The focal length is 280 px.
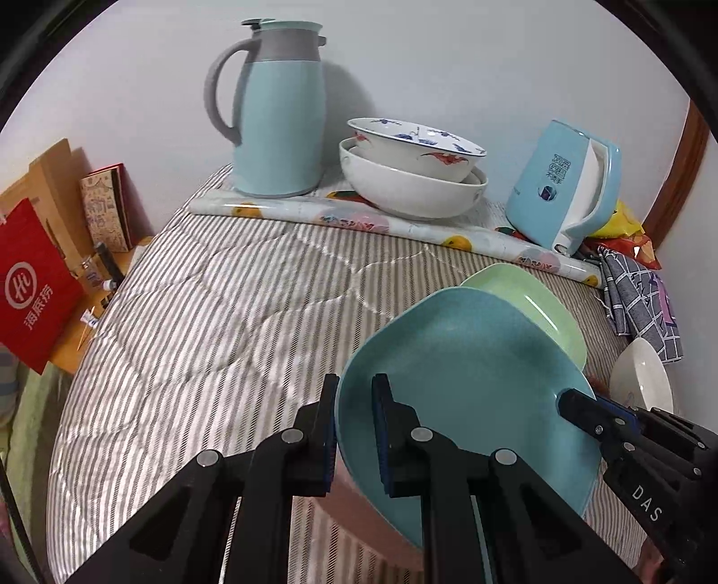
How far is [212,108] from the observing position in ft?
0.69

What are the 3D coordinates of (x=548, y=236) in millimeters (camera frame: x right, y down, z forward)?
(284, -111, 319)

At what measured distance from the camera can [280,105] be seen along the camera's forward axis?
238 mm

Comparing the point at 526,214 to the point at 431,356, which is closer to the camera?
the point at 431,356

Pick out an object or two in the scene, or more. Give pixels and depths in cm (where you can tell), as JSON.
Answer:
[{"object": "rolled fruit-print mat", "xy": [359, 220], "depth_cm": 29.0}, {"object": "teal thermos jug", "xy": [278, 112], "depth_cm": 24.4}, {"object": "light blue kettle", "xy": [566, 184], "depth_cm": 26.5}, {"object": "green square plate", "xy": [530, 306], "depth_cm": 25.6}, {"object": "teal square plate", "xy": [467, 373], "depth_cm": 14.6}, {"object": "red bag", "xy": [32, 283]}]

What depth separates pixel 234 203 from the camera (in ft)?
0.93

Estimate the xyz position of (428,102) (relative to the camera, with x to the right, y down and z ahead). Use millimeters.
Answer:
(115, -325, 324)

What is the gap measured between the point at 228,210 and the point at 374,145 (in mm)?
183

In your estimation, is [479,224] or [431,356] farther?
[479,224]

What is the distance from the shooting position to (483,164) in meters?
0.39

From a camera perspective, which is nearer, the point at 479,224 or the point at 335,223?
the point at 335,223

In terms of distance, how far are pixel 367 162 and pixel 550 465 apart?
29.5 centimetres

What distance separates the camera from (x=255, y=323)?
0.22 metres

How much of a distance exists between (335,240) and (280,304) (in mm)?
101

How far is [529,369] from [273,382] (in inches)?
6.88

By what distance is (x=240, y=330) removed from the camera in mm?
210

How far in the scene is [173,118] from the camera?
326mm

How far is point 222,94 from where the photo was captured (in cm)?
30.9
